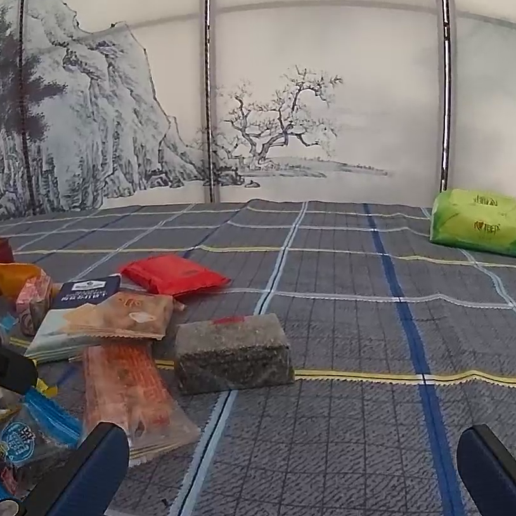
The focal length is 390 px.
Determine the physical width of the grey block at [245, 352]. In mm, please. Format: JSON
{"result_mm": 37}
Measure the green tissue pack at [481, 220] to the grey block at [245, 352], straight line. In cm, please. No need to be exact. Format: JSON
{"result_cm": 35}
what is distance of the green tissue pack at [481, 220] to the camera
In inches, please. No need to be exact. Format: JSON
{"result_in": 16}
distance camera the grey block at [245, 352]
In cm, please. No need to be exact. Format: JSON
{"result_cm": 19}
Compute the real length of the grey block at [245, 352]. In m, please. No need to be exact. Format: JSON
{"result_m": 0.06}
